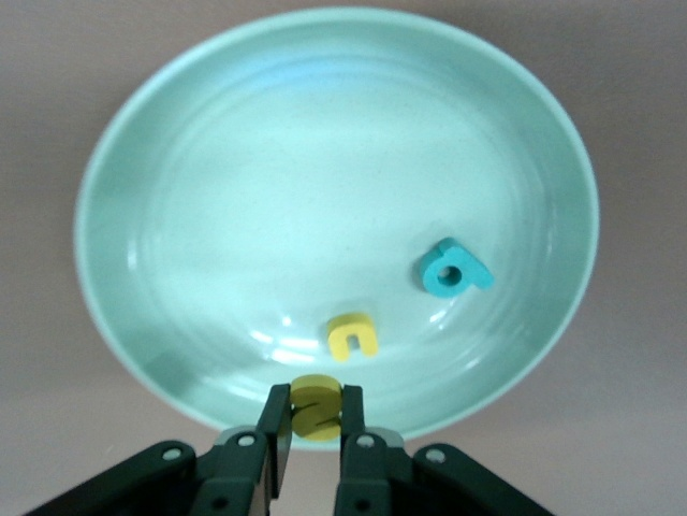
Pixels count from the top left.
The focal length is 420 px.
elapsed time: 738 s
Are the camera and point (x=91, y=43) more than 0.2 m apart? Yes or no? no
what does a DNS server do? It translates domain names into IP addresses.
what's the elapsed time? The elapsed time is 738 s.
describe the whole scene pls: A shiny, pale turquoise dish sits on a plain greyish surface. Inside it are a blue piece with a hole and a small yellow arch-shaped piece. At the bottom, two black gripper fingers are closed around another yellow piece.
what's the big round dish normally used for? Holding or serving food.
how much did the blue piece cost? Can't tell from a photo.
